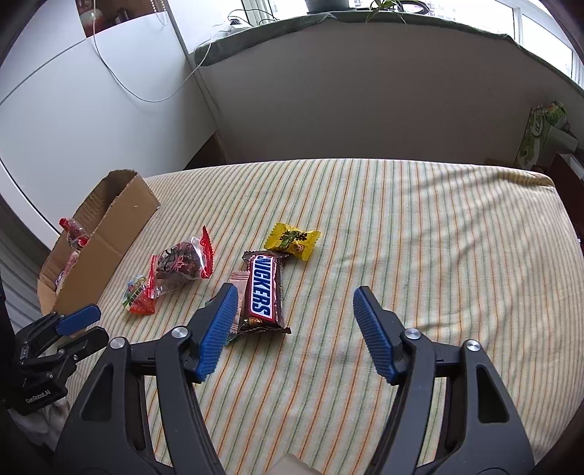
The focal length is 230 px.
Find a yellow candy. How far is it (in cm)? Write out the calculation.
Location: (288, 239)
Edge pixels: (288, 253), (296, 228)
Size in pixels = sqrt((296 - 288)^2 + (253 - 228)^2) = 26 px
Physical size: about 2.3 cm
Distance from the camera = focal length * physical size / size in pixels = 230 * 2.3 / 26 = 20.3 cm
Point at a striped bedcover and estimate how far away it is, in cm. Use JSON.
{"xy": [469, 251], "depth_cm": 15.0}
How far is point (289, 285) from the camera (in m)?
0.176
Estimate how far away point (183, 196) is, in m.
0.285
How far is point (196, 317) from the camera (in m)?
0.084
